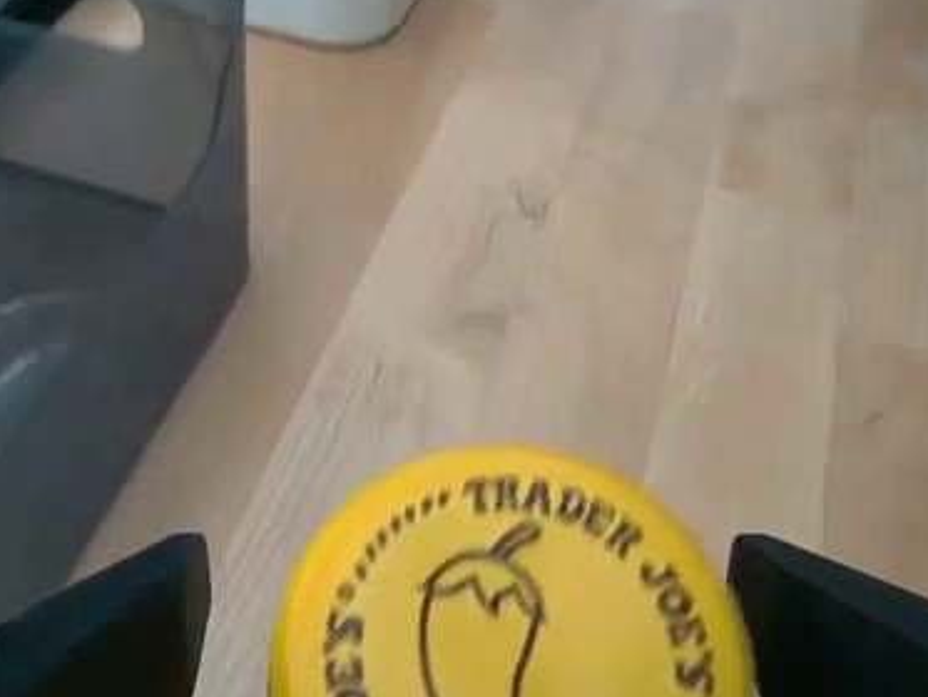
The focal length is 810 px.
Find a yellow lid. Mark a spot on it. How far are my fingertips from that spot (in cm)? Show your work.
Where the fingertips would meet: at (466, 582), depth ~ 11.0 cm
Yellow lid: at (511, 665), depth ~ 7.7 cm
Ahead = object depth - fingertip depth = 7.7 - 11.0 = -3.3 cm
Right of the fingertips ~ 0.1 cm
Down from the fingertips ~ 0.3 cm
Total distance = sqrt(ahead**2 + right**2 + down**2) = sqrt((-3.3)**2 + 0.1**2 + 0.3**2) = 3.3 cm
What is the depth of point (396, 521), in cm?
8.5
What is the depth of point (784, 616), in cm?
9.2
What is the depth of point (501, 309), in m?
0.240
